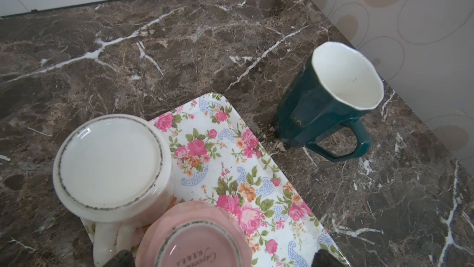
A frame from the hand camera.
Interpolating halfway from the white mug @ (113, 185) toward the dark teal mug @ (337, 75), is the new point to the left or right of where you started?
right
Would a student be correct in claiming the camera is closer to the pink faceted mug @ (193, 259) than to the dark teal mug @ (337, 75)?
yes
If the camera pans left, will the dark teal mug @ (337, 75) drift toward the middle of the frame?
no
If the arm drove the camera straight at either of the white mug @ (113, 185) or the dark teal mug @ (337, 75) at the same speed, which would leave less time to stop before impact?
the white mug
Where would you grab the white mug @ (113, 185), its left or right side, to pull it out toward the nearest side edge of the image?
left
